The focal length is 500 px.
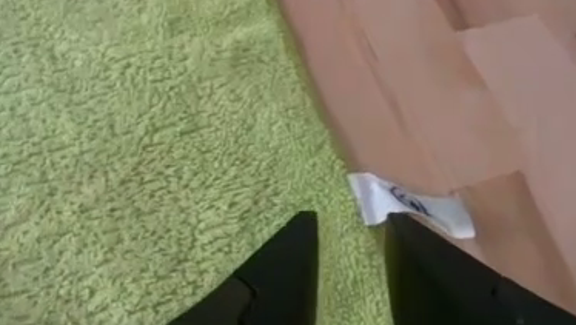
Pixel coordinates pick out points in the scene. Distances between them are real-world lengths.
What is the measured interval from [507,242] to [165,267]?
11.7 centimetres

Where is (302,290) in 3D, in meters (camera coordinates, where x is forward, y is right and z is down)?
(0.072, 0.002, 0.018)

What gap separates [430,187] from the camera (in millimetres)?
181

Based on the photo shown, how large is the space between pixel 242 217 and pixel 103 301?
0.167ft

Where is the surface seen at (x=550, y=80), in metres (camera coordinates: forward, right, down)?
(0.206, 0.112, -0.035)

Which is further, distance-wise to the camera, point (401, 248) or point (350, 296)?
point (350, 296)

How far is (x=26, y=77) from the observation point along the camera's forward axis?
203 mm

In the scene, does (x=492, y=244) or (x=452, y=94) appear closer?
(x=492, y=244)

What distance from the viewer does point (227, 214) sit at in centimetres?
17.6

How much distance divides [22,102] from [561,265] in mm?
208

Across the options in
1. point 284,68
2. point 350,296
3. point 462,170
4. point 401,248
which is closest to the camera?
point 401,248

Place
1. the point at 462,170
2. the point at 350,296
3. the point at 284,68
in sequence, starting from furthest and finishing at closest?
the point at 284,68, the point at 462,170, the point at 350,296

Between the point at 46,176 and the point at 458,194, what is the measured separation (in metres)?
0.148

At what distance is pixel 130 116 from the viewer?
0.639 ft

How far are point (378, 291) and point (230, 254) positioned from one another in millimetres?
50

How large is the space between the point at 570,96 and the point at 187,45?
6.41 inches

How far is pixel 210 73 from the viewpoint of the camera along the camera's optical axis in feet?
0.671

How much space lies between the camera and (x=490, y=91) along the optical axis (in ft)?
0.666

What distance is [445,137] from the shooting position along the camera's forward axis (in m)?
0.192

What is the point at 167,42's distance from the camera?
212mm

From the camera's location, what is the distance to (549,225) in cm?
17.5

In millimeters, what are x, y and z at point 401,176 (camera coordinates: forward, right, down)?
(183, 42, 5)
